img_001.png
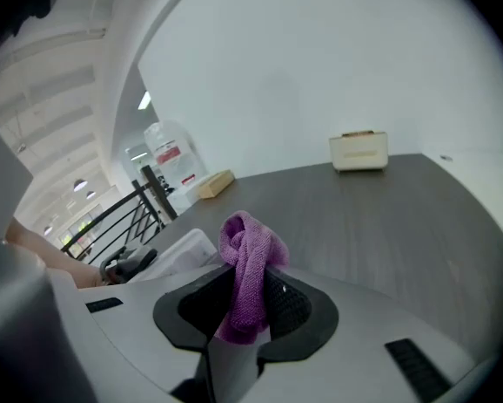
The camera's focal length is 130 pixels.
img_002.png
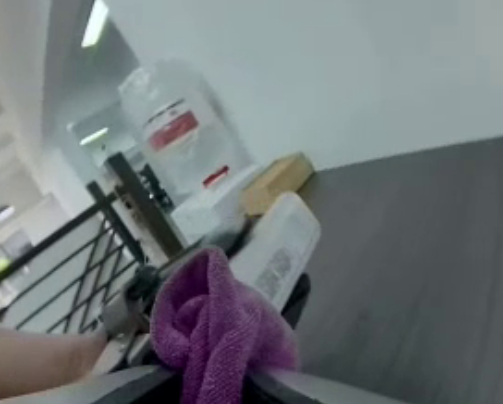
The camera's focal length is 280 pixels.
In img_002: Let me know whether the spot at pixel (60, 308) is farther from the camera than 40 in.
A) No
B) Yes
B) Yes
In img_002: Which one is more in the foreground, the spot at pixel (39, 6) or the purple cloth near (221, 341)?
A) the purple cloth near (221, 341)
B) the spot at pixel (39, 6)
A) the purple cloth near (221, 341)
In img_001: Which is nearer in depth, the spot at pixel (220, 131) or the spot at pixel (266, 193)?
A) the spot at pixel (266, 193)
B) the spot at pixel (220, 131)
A) the spot at pixel (266, 193)
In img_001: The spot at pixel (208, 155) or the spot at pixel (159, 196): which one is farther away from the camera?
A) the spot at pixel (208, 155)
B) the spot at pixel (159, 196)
B) the spot at pixel (159, 196)
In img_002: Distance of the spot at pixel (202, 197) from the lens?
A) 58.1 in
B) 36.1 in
B) 36.1 in
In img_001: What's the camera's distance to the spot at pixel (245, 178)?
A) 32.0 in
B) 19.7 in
A) 32.0 in
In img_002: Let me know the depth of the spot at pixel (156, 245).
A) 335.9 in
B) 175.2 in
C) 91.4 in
C) 91.4 in
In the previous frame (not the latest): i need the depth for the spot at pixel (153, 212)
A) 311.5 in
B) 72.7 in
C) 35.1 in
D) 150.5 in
B) 72.7 in
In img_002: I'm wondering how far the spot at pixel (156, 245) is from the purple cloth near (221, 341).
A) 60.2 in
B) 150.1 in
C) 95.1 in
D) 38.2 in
C) 95.1 in
